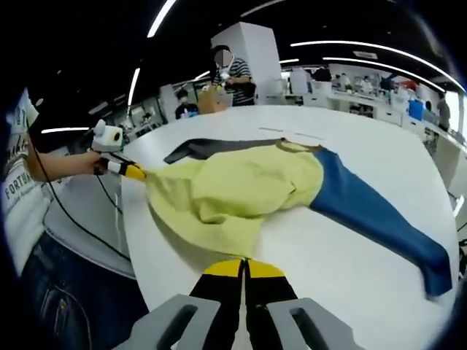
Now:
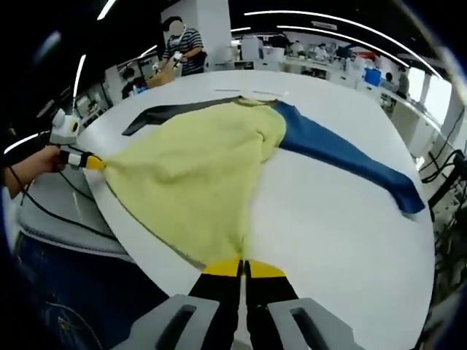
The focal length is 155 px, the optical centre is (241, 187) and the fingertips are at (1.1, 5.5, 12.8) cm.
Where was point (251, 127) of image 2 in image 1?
[287, 176]
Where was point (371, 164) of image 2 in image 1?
[405, 234]
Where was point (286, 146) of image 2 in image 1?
[317, 207]
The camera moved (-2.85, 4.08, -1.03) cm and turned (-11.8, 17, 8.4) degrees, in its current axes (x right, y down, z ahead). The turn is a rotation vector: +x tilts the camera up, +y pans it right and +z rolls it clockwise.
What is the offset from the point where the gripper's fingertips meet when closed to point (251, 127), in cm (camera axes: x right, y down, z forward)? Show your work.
Same point in image 1: (287, 176)
Lens distortion: too large to triangulate
Depth: about 26.9 cm
Right of the camera: about 1.8 cm
Down from the camera: about -11.0 cm
From the fingertips = (right, down, depth) - fingertips = (1.8, -11.0, 26.9) - (1.1, 5.5, 12.8) = (0.7, -16.5, 14.1) cm
Between the fingers? no
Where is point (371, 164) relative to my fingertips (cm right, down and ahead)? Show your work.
Same point in image 1: (405, 234)
Lens distortion: too large to triangulate
Depth: about 19.1 cm
Right of the camera: about 21.8 cm
Down from the camera: about -3.9 cm
From the fingertips = (right, down, depth) - fingertips = (21.8, -3.9, 19.1) - (1.1, 5.5, 12.8) = (20.7, -9.4, 6.3) cm
Between the fingers? no
